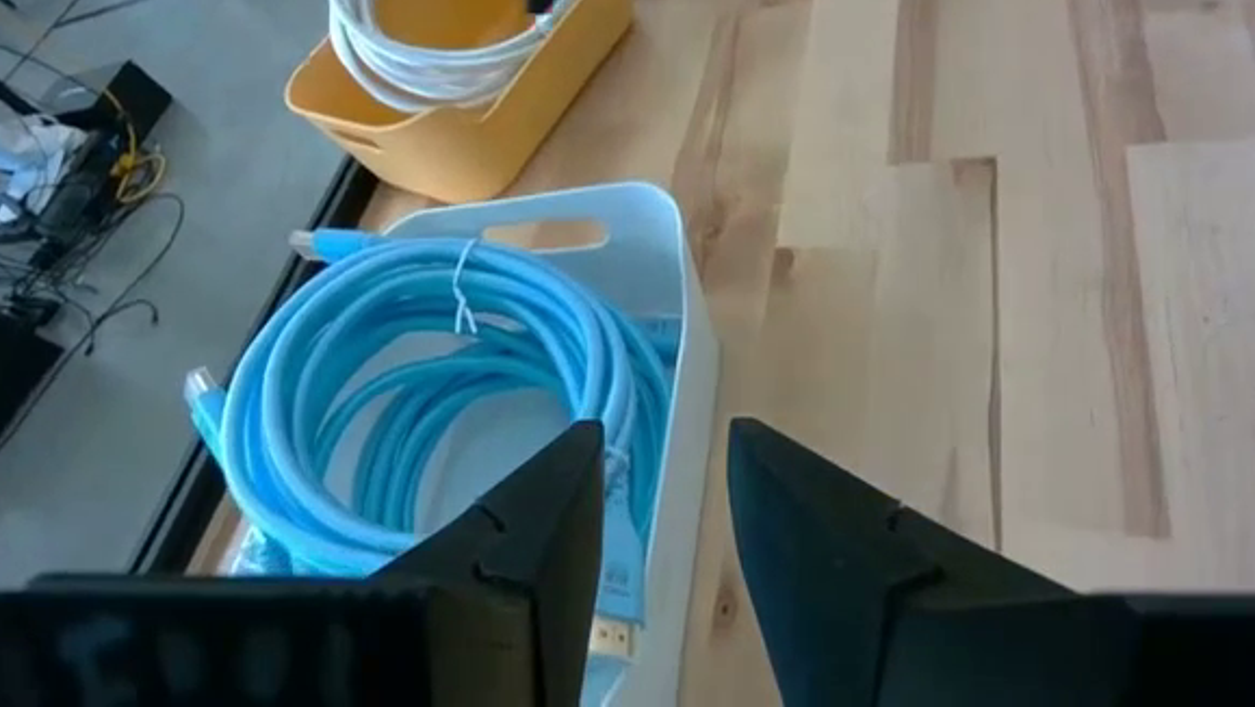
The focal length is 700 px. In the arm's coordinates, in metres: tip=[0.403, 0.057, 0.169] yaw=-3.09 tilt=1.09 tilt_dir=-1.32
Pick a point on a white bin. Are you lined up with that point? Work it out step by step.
White bin: pixel (638, 272)
Spot straight below the gripper: (809, 683)
Gap right in the image ≈ -0.033 m
Gap up in the image ≈ 0.150 m
Image right, in the arm's axes = (cos(yaw), sin(yaw)) = (cos(-3.09), sin(-3.09)) = (-0.999, -0.052)
Image up, in the arm's axes = (-sin(yaw), cos(yaw)) = (0.052, -0.999)
Move = gap right × image right + gap up × image up = -0.033 × (-0.999, -0.052) + 0.150 × (0.052, -0.999) = (0.041, -0.148) m
Target = tip + move = (0.403, 0.057) + (0.041, -0.148) = (0.444, -0.091) m
Length of the move = √(0.041² + (-0.148)²) = 0.154 m
Lined up (within 0.02 m)? 0.154 ≥ 0.02, so no
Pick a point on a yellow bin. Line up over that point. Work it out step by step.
Yellow bin: pixel (449, 152)
Spot straight below the gripper: (809, 683)
Gap right in the image ≈ -0.129 m
Gap up in the image ≈ 0.257 m
Image right, in the arm's axes = (cos(yaw), sin(yaw)) = (cos(-3.09), sin(-3.09)) = (-0.999, -0.052)
Image up, in the arm's axes = (-sin(yaw), cos(yaw)) = (0.052, -0.999)
Move = gap right × image right + gap up × image up = -0.129 × (-0.999, -0.052) + 0.257 × (0.052, -0.999) = (0.142, -0.250) m
Target = tip + move = (0.403, 0.057) + (0.142, -0.250) = (0.545, -0.193) m
Length of the move = √(0.142² + (-0.250)²) = 0.288 m
Lined up before moving (within 0.02 m)? 0.288 ≥ 0.02, so no
